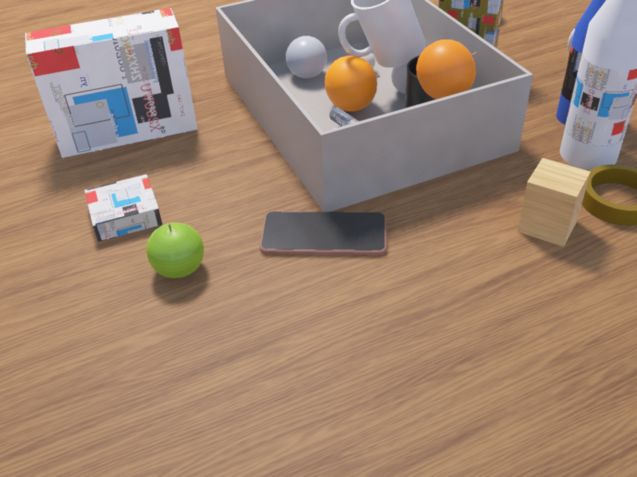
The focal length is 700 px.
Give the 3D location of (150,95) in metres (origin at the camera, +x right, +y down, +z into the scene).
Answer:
(-0.238, -0.204, 1.000)

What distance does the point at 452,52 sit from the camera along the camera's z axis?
88.4 centimetres

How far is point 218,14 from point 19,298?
1.765 ft

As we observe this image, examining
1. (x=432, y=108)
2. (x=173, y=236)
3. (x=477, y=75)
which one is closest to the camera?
(x=173, y=236)

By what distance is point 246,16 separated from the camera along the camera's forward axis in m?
1.123

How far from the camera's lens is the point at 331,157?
2.792ft

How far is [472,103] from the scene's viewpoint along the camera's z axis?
2.933 ft

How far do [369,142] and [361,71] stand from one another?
0.663ft

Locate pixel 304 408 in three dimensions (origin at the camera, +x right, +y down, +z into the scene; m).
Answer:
(-0.014, 0.166, 0.686)

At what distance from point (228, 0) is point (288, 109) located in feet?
1.971

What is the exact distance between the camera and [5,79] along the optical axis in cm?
119.9

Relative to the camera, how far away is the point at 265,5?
1125mm

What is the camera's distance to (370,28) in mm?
986

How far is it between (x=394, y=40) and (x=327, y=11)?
231 mm

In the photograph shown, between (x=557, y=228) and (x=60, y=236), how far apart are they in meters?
0.612

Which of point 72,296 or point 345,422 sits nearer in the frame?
point 345,422

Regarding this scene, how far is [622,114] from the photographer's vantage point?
0.891 meters

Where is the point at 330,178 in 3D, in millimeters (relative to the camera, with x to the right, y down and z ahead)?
(14, -74, 871)

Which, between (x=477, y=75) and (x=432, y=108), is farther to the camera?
(x=477, y=75)

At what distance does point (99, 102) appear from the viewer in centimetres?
98.3

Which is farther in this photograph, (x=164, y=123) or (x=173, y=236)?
(x=164, y=123)

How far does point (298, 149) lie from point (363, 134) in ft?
0.354

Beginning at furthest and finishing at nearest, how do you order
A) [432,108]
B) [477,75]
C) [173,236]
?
[477,75] → [432,108] → [173,236]
